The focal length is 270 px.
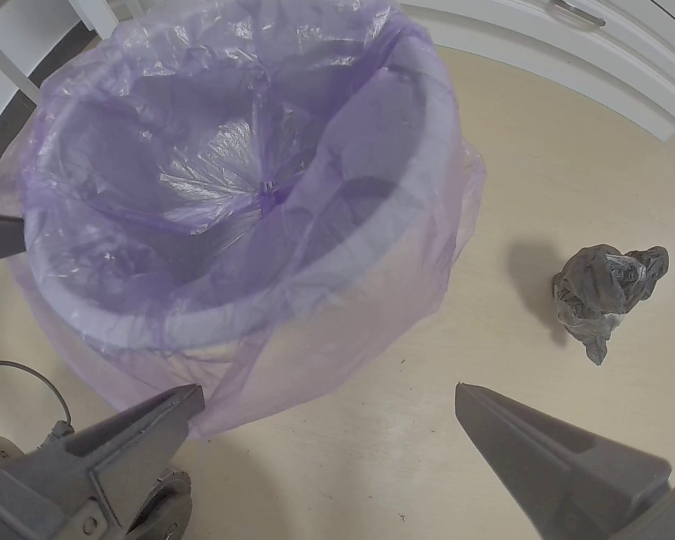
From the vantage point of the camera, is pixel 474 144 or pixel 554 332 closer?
pixel 554 332

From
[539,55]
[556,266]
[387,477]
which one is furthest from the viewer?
[539,55]

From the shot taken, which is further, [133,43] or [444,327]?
[444,327]

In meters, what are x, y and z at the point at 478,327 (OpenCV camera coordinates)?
(0.167, 0.069, 0.303)

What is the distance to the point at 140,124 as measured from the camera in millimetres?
161

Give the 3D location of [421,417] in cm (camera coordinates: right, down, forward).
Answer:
(9.4, 16.4, 28.0)

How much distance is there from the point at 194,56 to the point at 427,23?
494 mm

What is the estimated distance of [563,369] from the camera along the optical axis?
0.283 meters

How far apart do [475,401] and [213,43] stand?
0.773 ft

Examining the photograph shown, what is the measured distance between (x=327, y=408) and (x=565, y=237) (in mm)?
392

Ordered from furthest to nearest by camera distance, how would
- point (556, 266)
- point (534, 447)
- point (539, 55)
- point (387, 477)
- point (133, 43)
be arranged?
point (539, 55) → point (556, 266) → point (387, 477) → point (133, 43) → point (534, 447)

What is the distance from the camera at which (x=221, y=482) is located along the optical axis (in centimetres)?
26.1

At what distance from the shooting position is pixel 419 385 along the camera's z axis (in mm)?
289

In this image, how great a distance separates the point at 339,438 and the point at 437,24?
0.681 m

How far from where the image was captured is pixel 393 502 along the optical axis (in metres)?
0.254

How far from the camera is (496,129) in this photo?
375 millimetres

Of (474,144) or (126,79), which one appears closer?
(126,79)

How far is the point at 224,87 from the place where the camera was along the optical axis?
6.50 inches

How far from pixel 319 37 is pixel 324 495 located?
416mm

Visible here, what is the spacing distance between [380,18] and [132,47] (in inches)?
6.33

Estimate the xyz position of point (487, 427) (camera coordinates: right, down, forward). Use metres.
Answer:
(0.047, 0.049, 0.074)

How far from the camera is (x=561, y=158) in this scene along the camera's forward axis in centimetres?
36.0

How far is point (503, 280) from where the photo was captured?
31.6 cm
